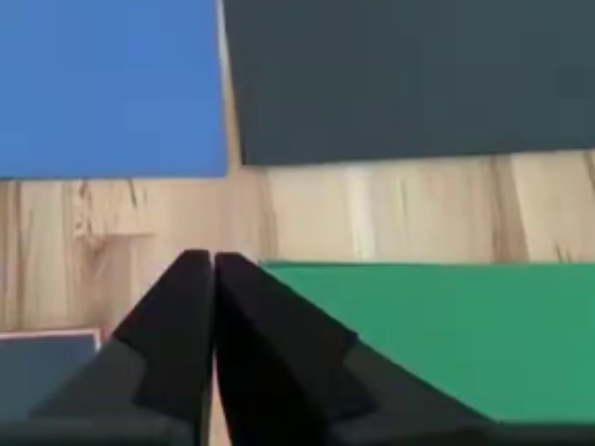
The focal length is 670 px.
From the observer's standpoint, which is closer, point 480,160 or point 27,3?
point 27,3

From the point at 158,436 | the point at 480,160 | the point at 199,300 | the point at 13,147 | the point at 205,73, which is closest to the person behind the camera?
the point at 158,436

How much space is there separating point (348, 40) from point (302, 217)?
0.317 feet

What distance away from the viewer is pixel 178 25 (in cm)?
32.5

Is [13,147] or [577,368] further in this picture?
[577,368]

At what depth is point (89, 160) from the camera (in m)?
0.301

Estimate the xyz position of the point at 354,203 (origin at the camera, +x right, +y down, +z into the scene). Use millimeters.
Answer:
(25, -10, 334)

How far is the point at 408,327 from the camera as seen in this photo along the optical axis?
0.329 meters

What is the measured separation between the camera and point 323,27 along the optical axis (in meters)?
0.346

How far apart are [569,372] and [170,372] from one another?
0.316m

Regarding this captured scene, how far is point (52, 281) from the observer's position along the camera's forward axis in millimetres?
288

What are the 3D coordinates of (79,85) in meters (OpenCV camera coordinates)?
(-0.105, -0.066, 0.306)

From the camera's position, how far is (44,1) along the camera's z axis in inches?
12.12

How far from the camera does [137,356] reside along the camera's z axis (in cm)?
6.8

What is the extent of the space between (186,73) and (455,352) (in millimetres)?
181

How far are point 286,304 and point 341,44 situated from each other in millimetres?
281

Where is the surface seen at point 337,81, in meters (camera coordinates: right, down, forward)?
(0.019, -0.071, 0.342)

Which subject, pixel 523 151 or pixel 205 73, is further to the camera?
pixel 523 151

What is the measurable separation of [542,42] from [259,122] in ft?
0.526

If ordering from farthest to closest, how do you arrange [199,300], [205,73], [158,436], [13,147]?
1. [205,73]
2. [13,147]
3. [199,300]
4. [158,436]

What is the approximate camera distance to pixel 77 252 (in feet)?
0.961

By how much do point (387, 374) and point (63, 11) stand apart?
11.59 inches

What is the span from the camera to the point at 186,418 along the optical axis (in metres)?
0.058
